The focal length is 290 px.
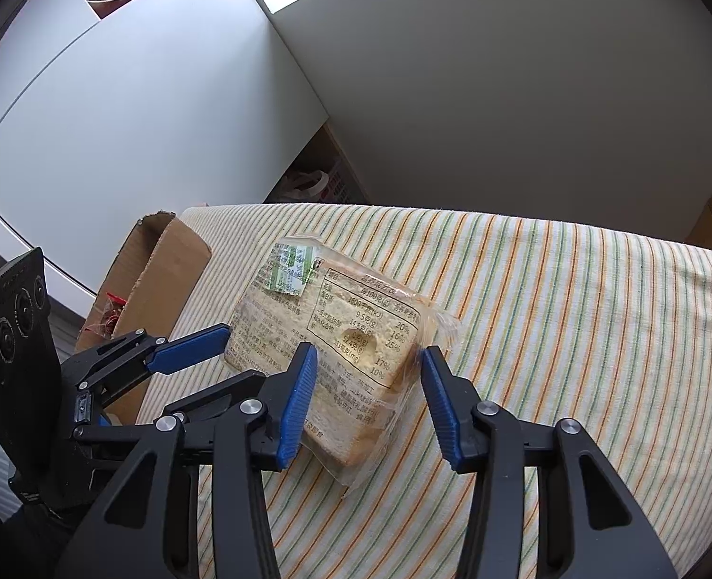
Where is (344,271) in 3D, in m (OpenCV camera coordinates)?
(-0.005, -0.008, 0.132)

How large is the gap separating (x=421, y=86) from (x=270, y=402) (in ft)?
1.947

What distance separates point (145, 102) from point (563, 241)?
55.0cm

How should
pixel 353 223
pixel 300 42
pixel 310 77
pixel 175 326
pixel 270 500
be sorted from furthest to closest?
1. pixel 310 77
2. pixel 300 42
3. pixel 175 326
4. pixel 353 223
5. pixel 270 500

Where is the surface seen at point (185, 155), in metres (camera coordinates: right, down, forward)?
(-0.289, -0.220, 0.391)

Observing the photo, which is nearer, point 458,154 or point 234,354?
point 234,354

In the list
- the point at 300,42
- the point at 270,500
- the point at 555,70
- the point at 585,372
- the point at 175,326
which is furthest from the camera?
the point at 300,42

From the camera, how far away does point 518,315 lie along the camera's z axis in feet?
0.437

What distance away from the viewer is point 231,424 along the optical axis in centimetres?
6.7

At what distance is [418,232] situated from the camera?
0.600 feet

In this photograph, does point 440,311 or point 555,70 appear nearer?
point 440,311

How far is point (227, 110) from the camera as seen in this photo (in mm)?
423

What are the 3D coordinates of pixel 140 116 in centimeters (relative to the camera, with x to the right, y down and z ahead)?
(-34.1, -26.2, 29.8)

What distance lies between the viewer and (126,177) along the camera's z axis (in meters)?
0.315

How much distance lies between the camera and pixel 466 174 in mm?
620

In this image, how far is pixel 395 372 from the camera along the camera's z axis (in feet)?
0.342

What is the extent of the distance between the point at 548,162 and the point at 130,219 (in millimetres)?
777

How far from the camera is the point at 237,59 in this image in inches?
15.47

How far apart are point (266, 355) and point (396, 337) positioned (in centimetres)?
7.0

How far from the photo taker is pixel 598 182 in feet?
1.401

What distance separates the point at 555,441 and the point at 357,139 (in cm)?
74.8

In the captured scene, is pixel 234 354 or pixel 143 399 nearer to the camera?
pixel 234 354

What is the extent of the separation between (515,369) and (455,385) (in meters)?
0.058
